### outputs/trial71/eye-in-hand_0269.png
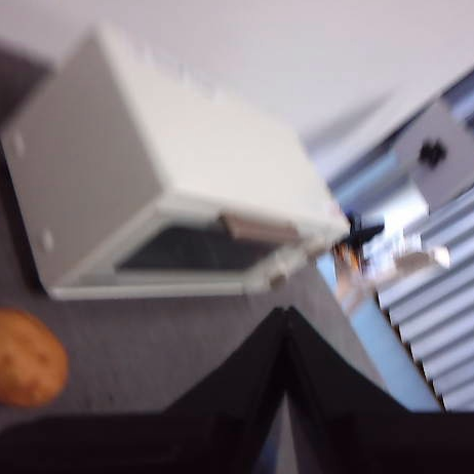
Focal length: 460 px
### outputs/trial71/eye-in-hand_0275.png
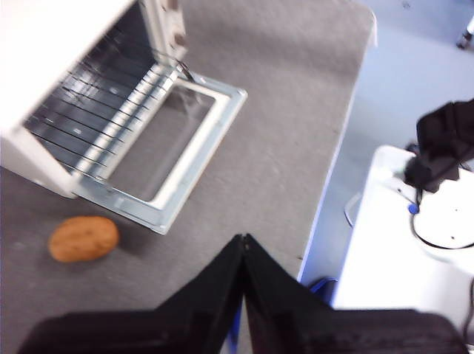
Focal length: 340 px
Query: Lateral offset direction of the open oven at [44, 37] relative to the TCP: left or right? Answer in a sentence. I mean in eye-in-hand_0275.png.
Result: Pretty sure it's left.
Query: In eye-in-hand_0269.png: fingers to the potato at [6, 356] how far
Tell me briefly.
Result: approx 32.0 centimeters
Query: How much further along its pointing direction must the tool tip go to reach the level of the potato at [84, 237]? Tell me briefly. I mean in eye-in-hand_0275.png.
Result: The potato at [84, 237]: 31.0 centimeters.
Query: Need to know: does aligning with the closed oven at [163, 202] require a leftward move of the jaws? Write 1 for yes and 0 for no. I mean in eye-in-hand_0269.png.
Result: 1
